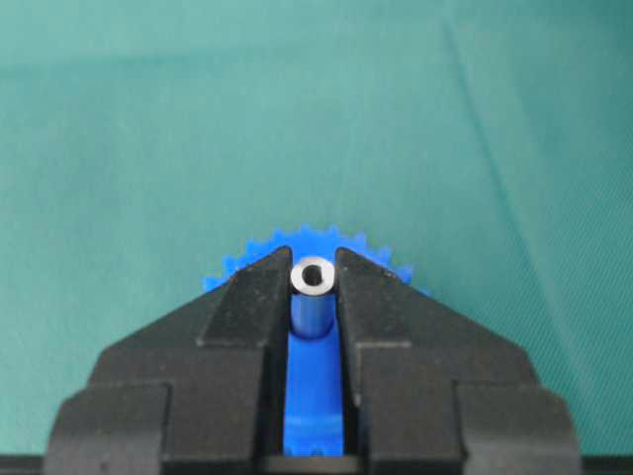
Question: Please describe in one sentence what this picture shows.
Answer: Two dark gripper fingers are positioned around a pale-tipped post in front of a blue toothed part, above a green fabric-like surface.

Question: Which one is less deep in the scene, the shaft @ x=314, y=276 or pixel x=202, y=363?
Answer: Pixel x=202, y=363

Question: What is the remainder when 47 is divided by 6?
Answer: The remainder is 5.

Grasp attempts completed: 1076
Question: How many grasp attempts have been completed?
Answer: A total of 1076 grasp attempts have been completed.

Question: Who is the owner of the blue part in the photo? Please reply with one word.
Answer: Unknown

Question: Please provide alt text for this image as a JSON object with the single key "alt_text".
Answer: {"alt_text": "Dark gripper fingers on either side of a light-tipped post, with a blue toothed part on a green surface"}

